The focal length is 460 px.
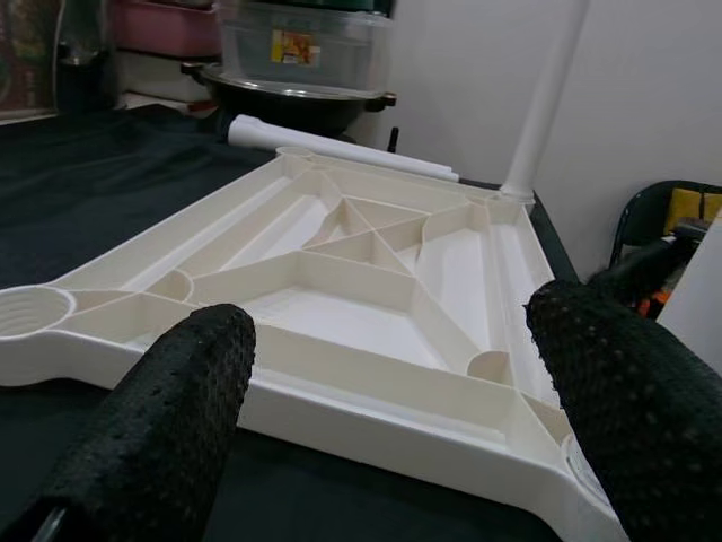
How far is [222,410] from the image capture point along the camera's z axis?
0.259ft

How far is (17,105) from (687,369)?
96.9 centimetres

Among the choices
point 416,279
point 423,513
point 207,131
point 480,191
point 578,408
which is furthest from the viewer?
point 207,131

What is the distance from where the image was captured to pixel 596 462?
0.078 metres

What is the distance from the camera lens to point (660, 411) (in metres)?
0.063

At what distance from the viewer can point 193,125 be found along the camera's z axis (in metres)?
0.846

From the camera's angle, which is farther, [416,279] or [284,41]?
[284,41]

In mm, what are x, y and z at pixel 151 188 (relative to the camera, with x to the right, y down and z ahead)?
(-251, -102, 529)

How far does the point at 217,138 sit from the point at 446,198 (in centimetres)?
41.8

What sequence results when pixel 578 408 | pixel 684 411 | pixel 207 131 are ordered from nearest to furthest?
1. pixel 684 411
2. pixel 578 408
3. pixel 207 131

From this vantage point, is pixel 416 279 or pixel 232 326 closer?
pixel 232 326

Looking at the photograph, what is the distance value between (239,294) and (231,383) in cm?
25.6

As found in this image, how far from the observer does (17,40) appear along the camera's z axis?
72.5 centimetres

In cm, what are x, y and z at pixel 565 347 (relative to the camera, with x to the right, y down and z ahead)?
(3.8, 1.4, 8.6)

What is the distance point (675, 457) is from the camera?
6.1 cm

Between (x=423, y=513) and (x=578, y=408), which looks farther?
(x=423, y=513)

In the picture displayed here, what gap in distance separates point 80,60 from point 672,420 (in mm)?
1024

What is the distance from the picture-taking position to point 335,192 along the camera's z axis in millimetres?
537

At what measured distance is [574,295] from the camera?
0.090m

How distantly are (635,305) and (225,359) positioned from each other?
235 millimetres

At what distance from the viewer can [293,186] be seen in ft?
1.796

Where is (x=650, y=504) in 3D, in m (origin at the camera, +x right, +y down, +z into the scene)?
(0.041, 0.033, 0.066)
